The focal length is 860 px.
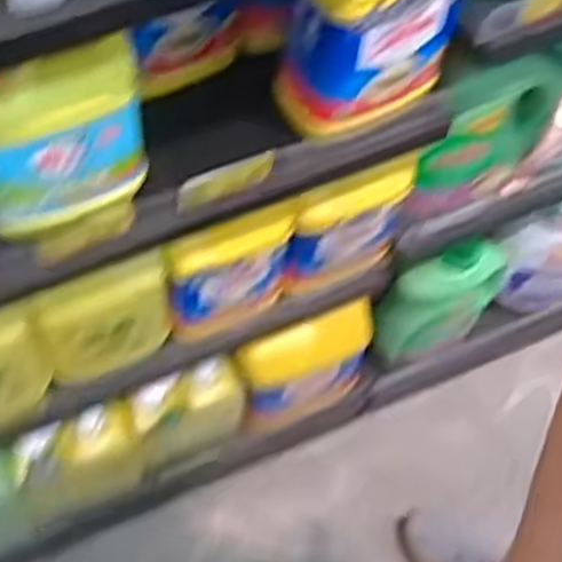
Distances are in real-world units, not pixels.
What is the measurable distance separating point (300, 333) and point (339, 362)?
4.29 inches

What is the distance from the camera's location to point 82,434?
3.827 ft

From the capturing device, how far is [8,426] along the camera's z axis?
1074mm

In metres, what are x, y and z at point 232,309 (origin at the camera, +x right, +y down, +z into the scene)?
(-0.062, 0.035, 1.083)

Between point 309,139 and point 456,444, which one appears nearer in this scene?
point 309,139

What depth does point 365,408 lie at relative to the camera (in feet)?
5.052

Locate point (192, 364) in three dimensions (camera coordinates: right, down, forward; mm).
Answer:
(-123, 113, 1188)

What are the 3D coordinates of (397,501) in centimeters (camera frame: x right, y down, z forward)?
(18.7, 36.5, 153.1)

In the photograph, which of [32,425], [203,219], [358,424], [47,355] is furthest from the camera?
[358,424]

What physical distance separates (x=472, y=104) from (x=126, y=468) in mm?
712

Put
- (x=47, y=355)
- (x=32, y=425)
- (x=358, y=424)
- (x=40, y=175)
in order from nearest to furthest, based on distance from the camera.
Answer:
(x=40, y=175) < (x=47, y=355) < (x=32, y=425) < (x=358, y=424)

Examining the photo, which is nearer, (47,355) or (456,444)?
(47,355)

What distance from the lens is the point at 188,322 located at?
1.064 m

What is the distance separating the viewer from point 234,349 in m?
1.206

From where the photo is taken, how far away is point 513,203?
1.238 meters

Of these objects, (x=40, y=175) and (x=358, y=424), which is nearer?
(x=40, y=175)

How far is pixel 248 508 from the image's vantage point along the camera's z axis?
1.498 m

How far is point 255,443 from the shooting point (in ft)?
4.623

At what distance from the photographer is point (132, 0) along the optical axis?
0.542 m

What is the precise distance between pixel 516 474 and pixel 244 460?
459mm

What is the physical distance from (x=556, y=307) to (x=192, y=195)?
1.010m

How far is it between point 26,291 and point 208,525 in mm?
803

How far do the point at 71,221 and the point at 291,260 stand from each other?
1.201ft
